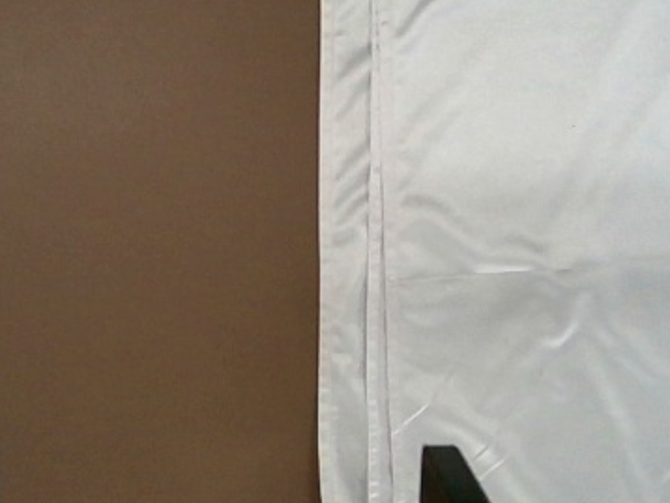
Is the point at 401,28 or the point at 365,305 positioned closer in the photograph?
the point at 401,28

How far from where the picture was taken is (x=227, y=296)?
2.042 ft

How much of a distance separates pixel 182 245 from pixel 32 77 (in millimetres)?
189

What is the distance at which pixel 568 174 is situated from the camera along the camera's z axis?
2.071ft

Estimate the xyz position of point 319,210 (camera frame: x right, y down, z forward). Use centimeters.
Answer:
(-1.5, -3.5, 61.7)

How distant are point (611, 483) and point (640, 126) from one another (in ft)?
1.03

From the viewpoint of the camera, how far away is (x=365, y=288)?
0.63 metres

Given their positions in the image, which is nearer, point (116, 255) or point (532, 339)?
point (116, 255)

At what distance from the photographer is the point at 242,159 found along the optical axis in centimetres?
60.3

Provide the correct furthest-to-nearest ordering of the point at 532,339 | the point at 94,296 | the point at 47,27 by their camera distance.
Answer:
the point at 532,339 → the point at 94,296 → the point at 47,27

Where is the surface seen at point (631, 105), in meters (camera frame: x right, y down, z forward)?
(0.246, -0.123, 0.626)

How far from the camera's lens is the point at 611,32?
0.61m

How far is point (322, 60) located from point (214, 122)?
0.10 meters

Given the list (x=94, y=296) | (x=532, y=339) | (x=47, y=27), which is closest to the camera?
(x=47, y=27)

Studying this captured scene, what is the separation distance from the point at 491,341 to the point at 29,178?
1.379 feet

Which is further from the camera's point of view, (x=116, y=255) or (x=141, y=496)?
(x=141, y=496)

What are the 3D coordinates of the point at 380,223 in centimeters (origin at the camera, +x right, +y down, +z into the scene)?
(3.7, -2.4, 62.2)

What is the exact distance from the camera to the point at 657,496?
69.0cm

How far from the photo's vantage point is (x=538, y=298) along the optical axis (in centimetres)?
64.8

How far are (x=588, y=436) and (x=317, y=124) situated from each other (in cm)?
36.4

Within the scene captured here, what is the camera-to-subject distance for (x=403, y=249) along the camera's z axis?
62.9cm

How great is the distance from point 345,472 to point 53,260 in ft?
1.04

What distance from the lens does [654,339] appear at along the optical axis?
66.4 cm
